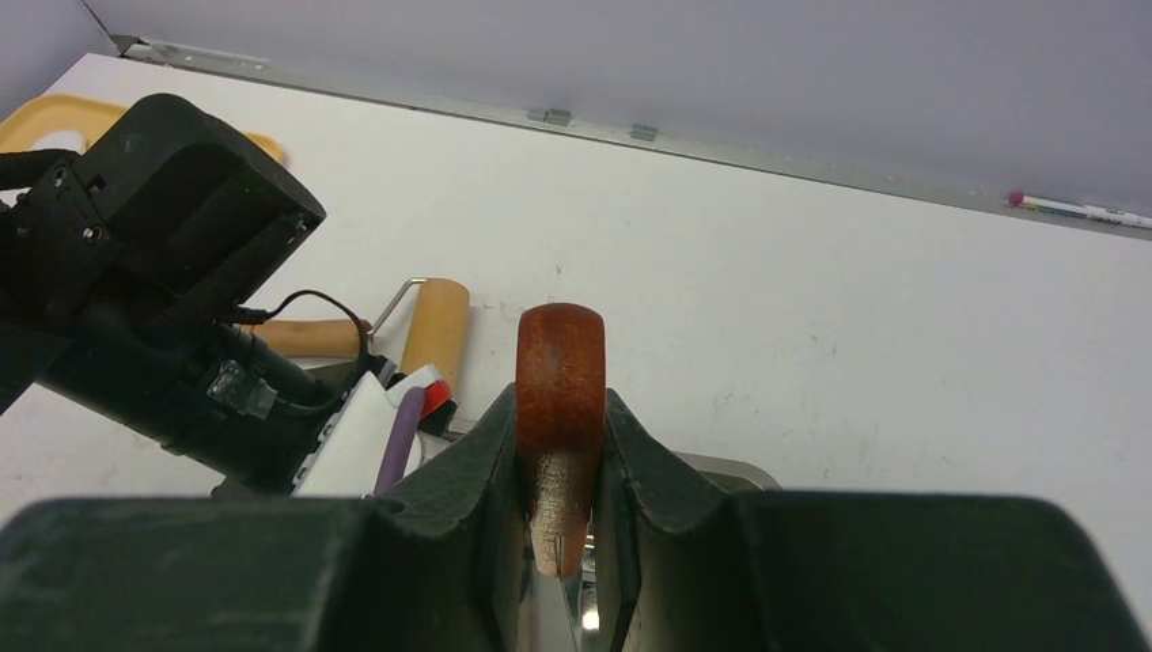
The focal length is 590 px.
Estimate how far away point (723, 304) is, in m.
0.472
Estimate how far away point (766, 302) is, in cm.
47.2
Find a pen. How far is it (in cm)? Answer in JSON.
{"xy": [1080, 211], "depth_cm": 51.6}
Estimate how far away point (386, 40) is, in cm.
60.2
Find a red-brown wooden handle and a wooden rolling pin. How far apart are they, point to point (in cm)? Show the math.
Red-brown wooden handle: at (560, 353), depth ≈ 10.5 cm
Wooden rolling pin: at (436, 319), depth ≈ 43.1 cm
Difference across the image ≈ 9.7 cm
Depth difference = 43.1 - 10.5 = 32.6 cm
Total distance = √(difference across the image² + depth difference²) = √(9.7² + 32.6²) = 34.0 cm
